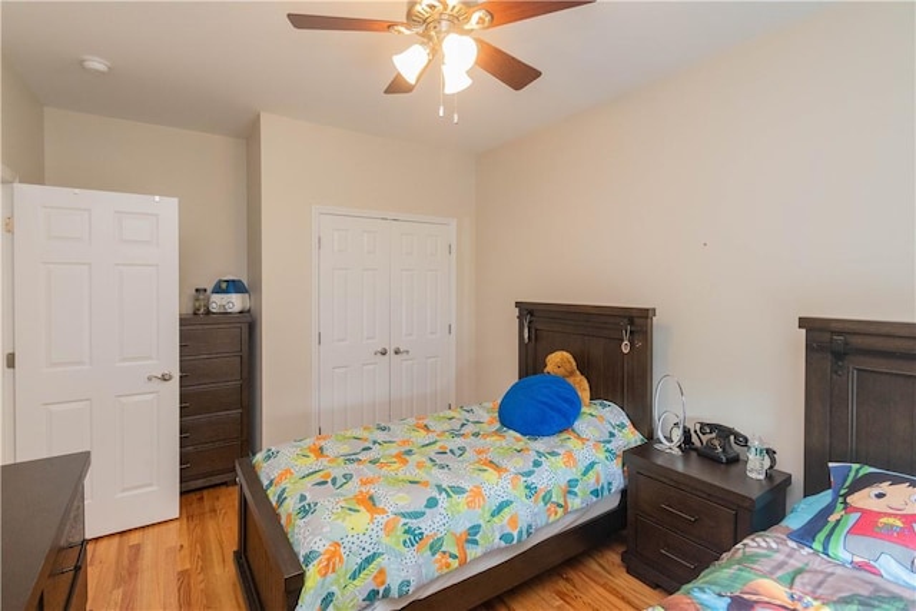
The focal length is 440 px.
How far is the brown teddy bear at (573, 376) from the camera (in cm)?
279.3
